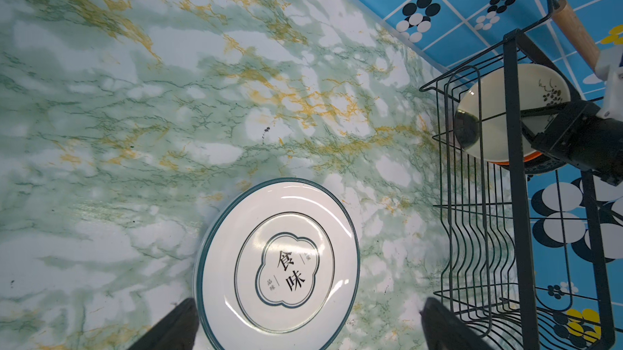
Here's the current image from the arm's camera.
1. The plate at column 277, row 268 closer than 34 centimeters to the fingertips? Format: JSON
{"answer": true}
